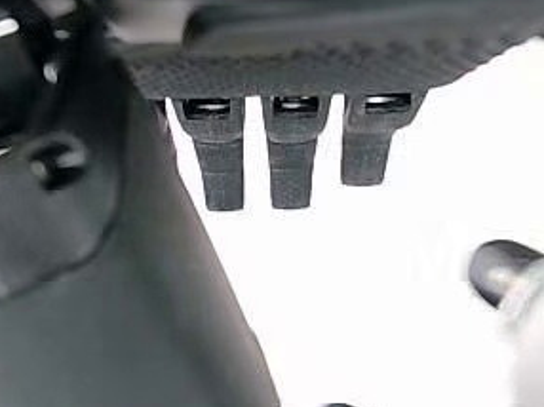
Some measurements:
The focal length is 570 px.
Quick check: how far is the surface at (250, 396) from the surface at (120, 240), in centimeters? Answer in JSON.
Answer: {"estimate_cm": 3.3}
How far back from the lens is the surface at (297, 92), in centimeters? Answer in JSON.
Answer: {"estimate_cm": 9.8}
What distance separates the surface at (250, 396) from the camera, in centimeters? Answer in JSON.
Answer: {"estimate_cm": 8.1}
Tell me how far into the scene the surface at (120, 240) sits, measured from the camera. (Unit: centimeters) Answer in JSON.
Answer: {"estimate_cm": 6.2}
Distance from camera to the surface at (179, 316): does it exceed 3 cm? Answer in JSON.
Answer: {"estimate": true}
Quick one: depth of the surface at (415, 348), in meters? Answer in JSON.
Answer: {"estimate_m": 0.584}
